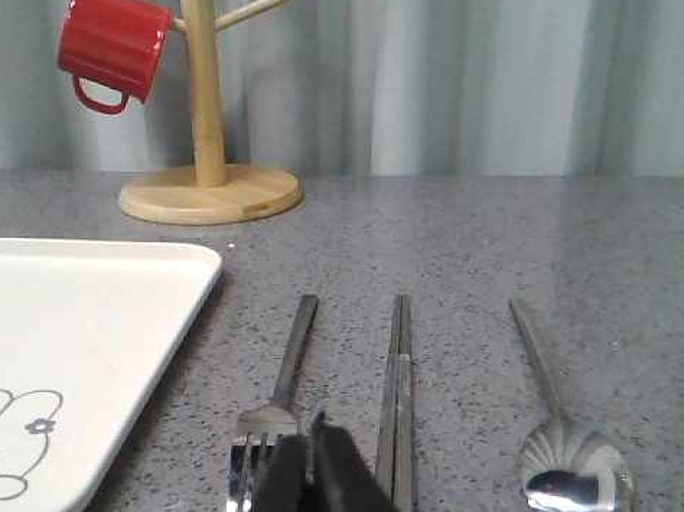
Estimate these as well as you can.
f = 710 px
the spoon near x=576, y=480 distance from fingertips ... 16.5 cm.
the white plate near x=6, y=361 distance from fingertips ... 26.6 cm.
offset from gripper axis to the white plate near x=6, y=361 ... Left: 14.5 cm and down: 8.0 cm.
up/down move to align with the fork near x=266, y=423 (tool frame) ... Down: 6.9 cm.
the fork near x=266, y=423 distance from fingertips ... 15.2 cm.
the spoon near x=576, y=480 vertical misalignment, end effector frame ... Down: 7.8 cm.
